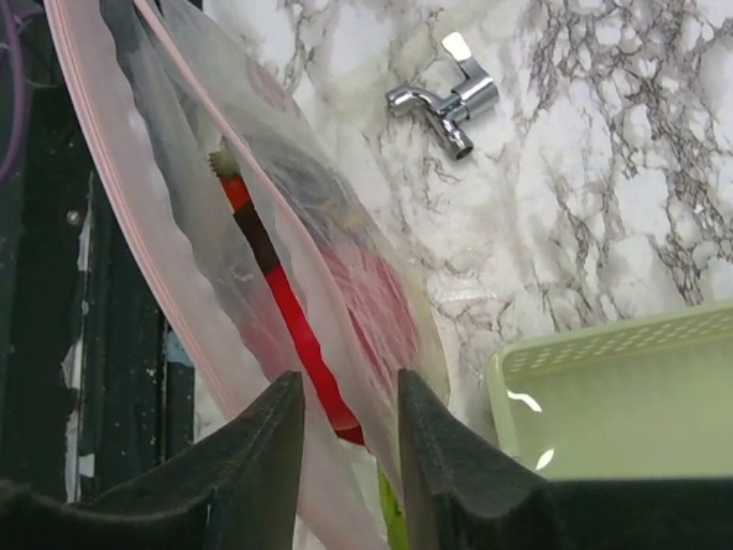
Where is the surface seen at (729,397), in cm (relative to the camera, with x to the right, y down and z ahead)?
(25.6, 8.6, 39.4)

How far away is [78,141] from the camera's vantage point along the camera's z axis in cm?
51.4

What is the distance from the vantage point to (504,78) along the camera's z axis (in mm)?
496

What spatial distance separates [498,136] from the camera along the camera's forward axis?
47.9cm

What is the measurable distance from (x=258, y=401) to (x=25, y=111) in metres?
0.531

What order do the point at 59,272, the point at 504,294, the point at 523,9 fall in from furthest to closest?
the point at 523,9 > the point at 59,272 > the point at 504,294

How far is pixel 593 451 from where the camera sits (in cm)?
39.3

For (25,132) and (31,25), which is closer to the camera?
(25,132)

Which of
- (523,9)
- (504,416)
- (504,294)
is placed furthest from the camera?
(523,9)

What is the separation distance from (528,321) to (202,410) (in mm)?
254

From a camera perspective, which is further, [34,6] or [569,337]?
[34,6]

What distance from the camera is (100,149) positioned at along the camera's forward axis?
133 millimetres

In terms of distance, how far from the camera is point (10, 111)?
1.741 ft

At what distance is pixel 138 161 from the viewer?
14.0 cm

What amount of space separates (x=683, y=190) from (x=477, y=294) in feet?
0.601

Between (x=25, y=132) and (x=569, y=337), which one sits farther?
(x=25, y=132)

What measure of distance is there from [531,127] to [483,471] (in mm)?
442

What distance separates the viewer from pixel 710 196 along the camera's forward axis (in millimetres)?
445

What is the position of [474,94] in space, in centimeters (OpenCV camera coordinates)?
(8.6, -14.3, 46.5)

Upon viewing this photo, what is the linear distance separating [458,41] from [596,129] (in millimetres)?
133

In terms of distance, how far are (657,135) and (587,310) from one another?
161 mm

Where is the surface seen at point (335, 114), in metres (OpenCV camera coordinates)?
(-0.026, -0.136, 0.500)

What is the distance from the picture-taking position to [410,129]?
0.488m
